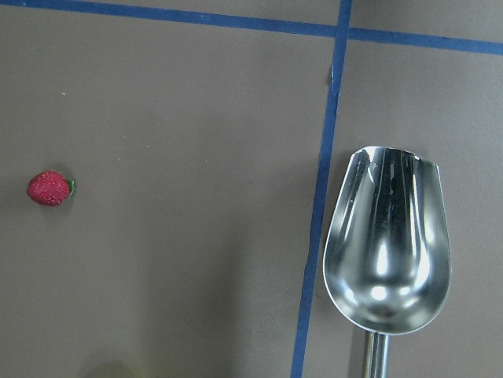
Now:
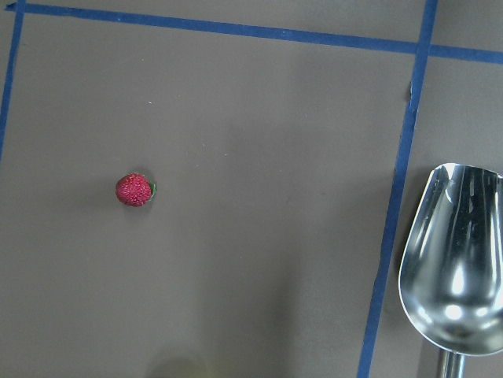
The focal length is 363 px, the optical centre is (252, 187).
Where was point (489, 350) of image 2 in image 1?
[411, 328]
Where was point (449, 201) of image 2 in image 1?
[372, 183]
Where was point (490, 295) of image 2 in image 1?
[412, 274]
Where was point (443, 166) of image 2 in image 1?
[364, 149]
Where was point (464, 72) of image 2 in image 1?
[382, 55]
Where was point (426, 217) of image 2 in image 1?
[349, 200]
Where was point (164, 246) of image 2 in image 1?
[88, 246]
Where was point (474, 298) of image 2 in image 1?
[398, 278]
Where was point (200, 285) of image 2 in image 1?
[128, 284]
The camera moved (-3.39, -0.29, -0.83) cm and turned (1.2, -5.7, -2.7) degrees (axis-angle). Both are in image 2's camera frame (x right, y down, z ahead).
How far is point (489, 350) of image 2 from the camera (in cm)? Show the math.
In image 1: (411, 328)
Lens distortion: small
Corrected for the turn = (411, 328) rotated by (-1.2, 5.7, 2.7) degrees = (450, 353)
Disparity in x = 450 - 489 = -39 px
Pixels from centre = 450 - 252 = 198 px
Depth = (focal length * move right - pixels from centre * move ahead) / disparity = (363 * (-3.39) - 198 * (-0.83)) / (-39) = (-1230.57 - (-164.34)) / (-39) = -1066.23 / (-39) = 27.3 cm
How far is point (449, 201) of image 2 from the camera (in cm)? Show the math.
In image 1: (372, 183)
Lens distortion: small
Corrected for the turn = (372, 183) rotated by (-1.2, 5.7, 2.7) degrees = (413, 197)
Disparity in x = 413 - 449 = -36 px
Pixels from centre = 413 - 252 = 161 px
Depth = (focal length * move right - pixels from centre * move ahead) / disparity = (363 * (-3.39) - 161 * (-0.83)) / (-36) = (-1230.57 - (-133.63)) / (-36) = -1096.94 / (-36) = 30.5 cm
